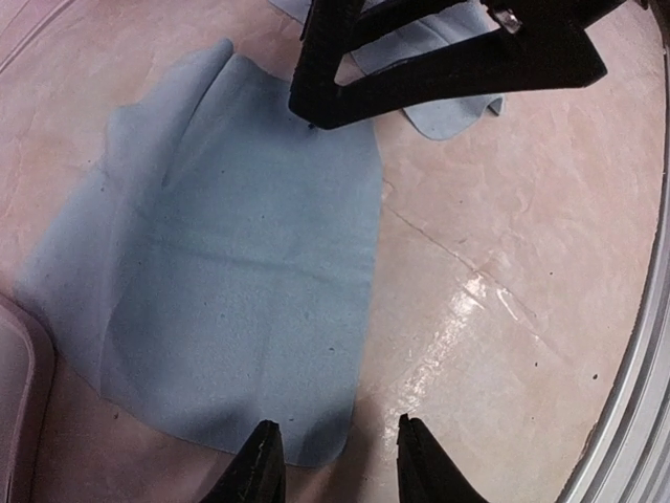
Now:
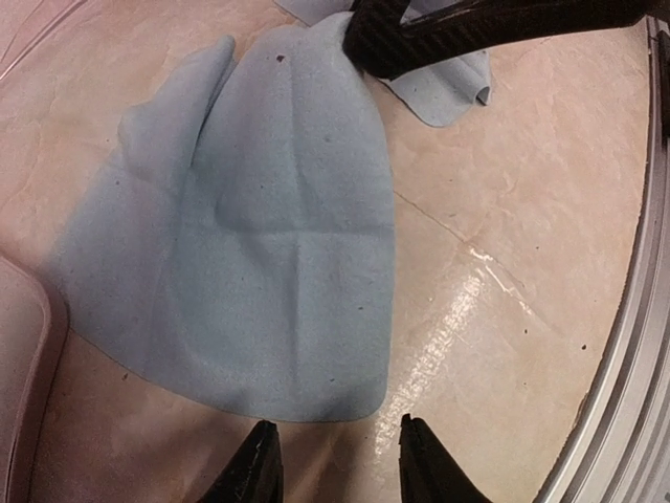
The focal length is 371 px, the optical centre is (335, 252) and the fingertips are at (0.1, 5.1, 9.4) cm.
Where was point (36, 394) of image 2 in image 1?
[27, 431]
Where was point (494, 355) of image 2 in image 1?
[502, 391]
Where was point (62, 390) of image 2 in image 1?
[53, 426]
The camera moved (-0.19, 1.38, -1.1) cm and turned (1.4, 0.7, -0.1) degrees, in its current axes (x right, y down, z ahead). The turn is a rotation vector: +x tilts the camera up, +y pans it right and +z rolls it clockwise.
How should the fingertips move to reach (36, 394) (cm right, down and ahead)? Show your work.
Same point in image 1: (27, 431)
Lens distortion: too large to triangulate
Depth by eye: about 9.0 cm
Right of the camera: about -10.2 cm
Down from the camera: about 4.8 cm
Offset = (right, down, depth) - fingertips = (-10.2, 4.8, 9.0) - (0.1, 5.1, 9.4) = (-10.3, -0.3, -0.4) cm
Between the fingers? no
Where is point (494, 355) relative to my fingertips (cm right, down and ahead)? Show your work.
Same point in image 1: (502, 391)
Lens distortion: too large to triangulate
Depth by eye: about 12.9 cm
Right of the camera: about 6.1 cm
Down from the camera: about 3.9 cm
Offset = (right, down, depth) - fingertips = (6.1, 3.9, 12.9) - (0.1, 5.1, 9.4) = (6.0, -1.2, 3.5) cm
Between the fingers? no
